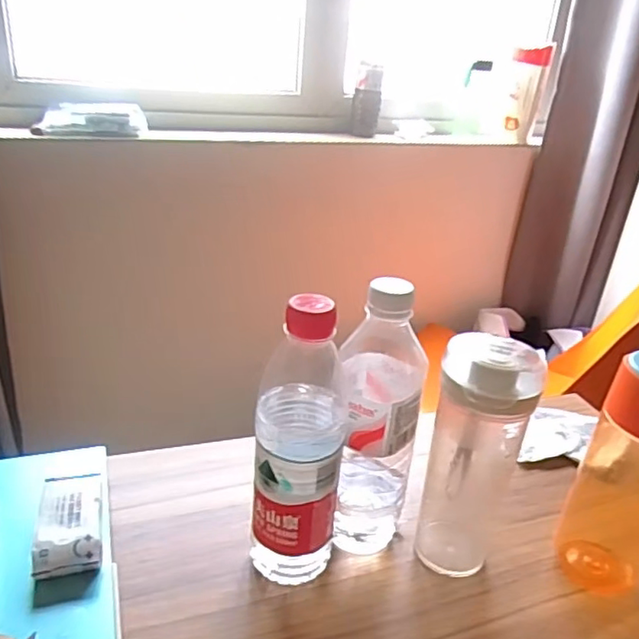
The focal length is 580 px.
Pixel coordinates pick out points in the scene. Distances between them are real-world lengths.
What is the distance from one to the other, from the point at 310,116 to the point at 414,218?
1.349ft

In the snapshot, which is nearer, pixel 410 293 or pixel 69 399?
pixel 410 293

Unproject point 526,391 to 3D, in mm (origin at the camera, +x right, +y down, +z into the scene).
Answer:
(139, 49, 391)

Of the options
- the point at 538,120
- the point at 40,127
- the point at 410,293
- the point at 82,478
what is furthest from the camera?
the point at 538,120

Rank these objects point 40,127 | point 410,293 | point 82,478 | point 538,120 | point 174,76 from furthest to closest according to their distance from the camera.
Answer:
point 538,120, point 174,76, point 40,127, point 82,478, point 410,293

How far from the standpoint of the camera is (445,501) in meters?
0.505

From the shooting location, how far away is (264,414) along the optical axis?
0.390 m

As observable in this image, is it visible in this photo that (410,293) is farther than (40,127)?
No

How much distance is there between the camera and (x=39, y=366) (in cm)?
128.5

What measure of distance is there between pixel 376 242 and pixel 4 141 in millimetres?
924

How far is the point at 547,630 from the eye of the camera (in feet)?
1.393

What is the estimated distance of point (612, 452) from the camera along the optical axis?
1.508 ft

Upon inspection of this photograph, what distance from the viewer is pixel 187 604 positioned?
420mm

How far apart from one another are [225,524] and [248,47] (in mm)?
1156

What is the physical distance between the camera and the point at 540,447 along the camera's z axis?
2.001 ft

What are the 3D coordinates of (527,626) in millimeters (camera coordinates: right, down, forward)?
(152, 225, 426)

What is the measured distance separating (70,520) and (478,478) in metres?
0.327

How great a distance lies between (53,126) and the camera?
110.5 cm

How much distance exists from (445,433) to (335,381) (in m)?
0.103

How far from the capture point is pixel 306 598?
17.09 inches

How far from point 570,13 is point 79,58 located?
1149 mm

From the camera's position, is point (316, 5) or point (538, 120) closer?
point (316, 5)

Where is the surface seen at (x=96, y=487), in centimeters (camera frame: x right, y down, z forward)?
(-17.4, 13.1, 45.5)
